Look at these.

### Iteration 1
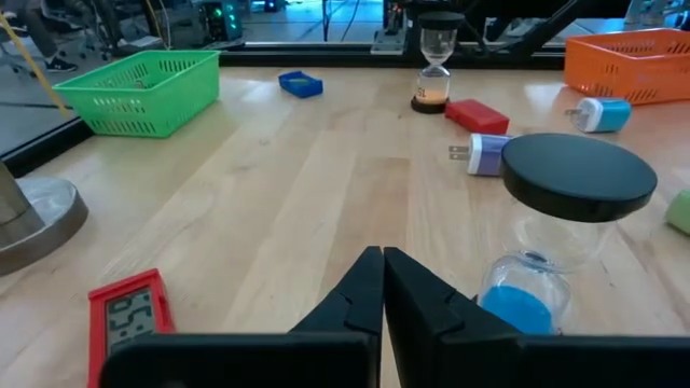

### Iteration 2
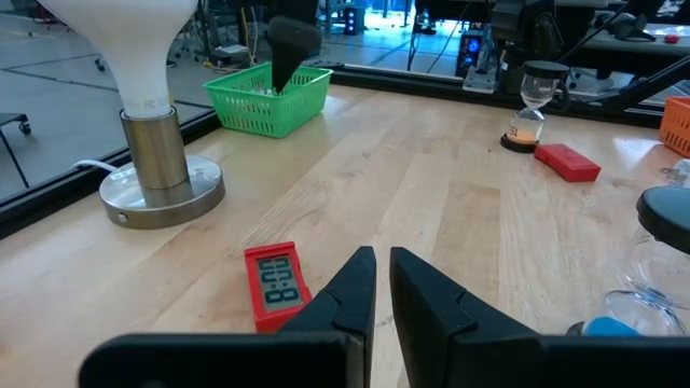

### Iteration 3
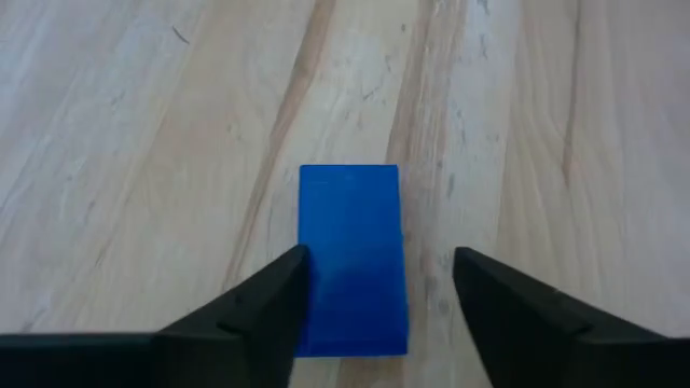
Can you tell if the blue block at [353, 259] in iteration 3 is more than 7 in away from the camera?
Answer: Nope.
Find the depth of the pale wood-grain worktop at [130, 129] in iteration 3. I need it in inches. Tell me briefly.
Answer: Looks like 5.2 in.
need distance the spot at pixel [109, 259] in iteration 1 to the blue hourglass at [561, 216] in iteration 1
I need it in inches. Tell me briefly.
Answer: That's roughly 10.0 in.
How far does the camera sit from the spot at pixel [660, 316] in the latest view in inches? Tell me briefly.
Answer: 4.5 in from the camera.
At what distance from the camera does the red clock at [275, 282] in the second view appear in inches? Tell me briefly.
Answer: It's about 8.4 in away.
